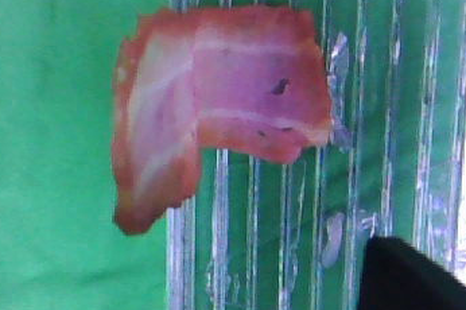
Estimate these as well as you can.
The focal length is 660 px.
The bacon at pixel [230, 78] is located 0.10 metres from the end effector's fingertips.
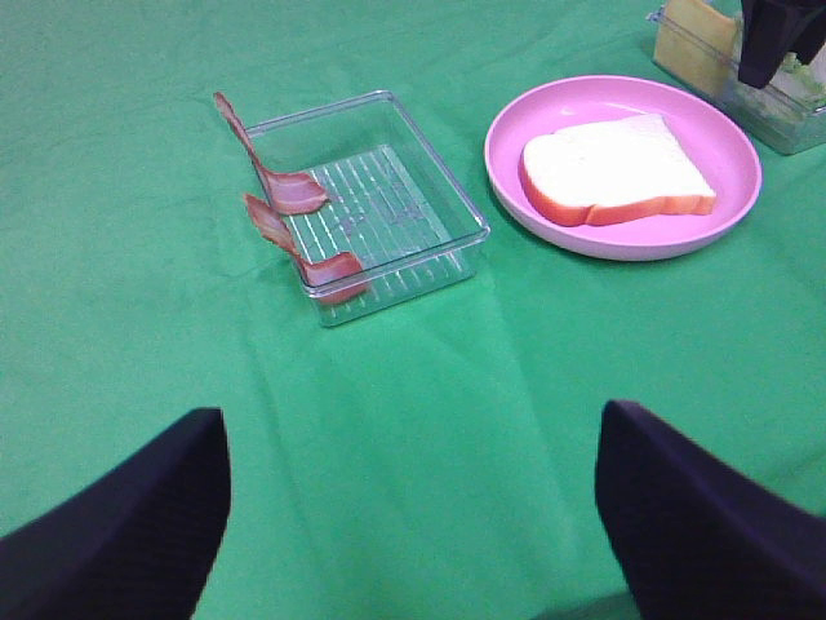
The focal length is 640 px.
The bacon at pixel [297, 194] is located 0.43 metres from the end effector's fingertips.
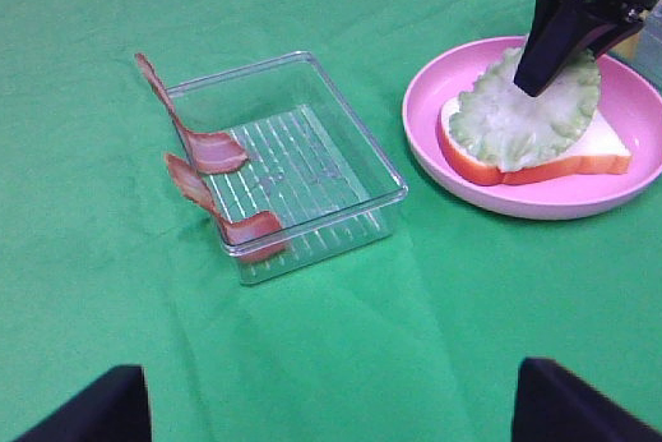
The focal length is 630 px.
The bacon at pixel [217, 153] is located 0.43 metres from the end effector's fingertips.
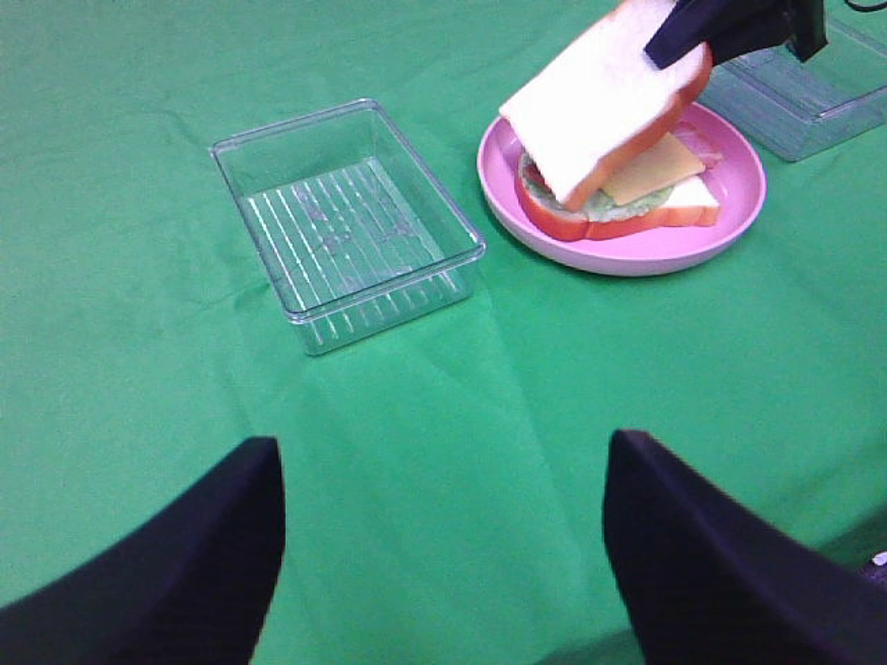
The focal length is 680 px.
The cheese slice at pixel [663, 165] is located 0.45 metres from the end effector's fingertips.
